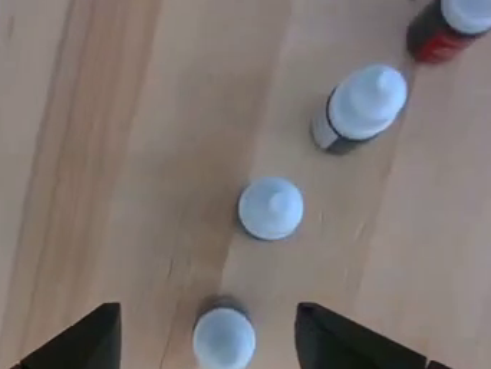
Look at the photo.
### Does the direction the gripper faces take it within 0.83 inches of the end bottle near (223, 338)? Return a boolean.
True

### Going 1 inch along the direction the fingers point: short of the end bottle near (223, 338) still? Return a boolean.
False

